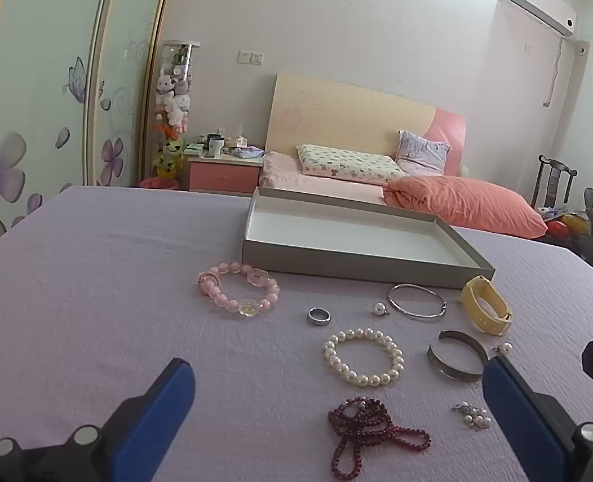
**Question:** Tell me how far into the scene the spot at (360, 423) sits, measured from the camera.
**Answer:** roughly 209 mm

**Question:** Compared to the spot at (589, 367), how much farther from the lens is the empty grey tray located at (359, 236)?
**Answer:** roughly 411 mm

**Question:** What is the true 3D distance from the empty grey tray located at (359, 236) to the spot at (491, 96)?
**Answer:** roughly 2673 mm

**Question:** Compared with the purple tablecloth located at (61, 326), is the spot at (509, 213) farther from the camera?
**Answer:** yes

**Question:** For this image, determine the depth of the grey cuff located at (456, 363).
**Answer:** roughly 282 mm

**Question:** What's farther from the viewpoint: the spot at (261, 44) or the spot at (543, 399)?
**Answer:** the spot at (261, 44)

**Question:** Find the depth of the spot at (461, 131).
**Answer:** roughly 2413 mm

